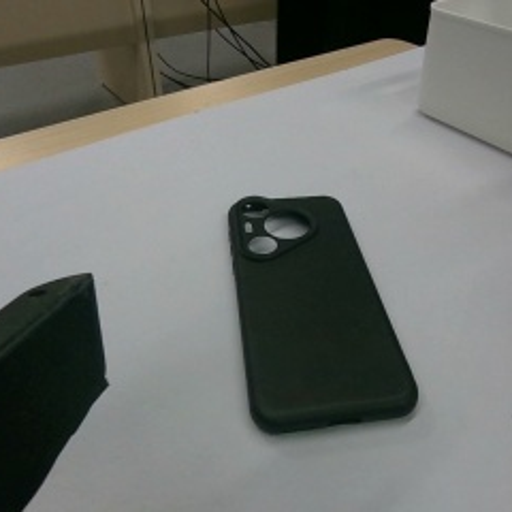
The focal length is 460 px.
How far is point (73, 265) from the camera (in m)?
0.276
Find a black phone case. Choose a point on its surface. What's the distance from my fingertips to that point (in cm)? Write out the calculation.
Where the fingertips would meet: pixel (327, 287), depth ≈ 11.4 cm
Black phone case: pixel (329, 378), depth ≈ 21.5 cm
Ahead = object depth − fingertip depth = 21.5 − 11.4 = 10.1 cm
Right of the fingertips ≈ 1.0 cm
Down from the fingertips ≈ 4.9 cm
Total distance = √(ahead² + right² + down²) = √(10.1² + 1.0² + 4.9²) = 11.3 cm
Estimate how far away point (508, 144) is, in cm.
38.9
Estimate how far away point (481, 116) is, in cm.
39.7
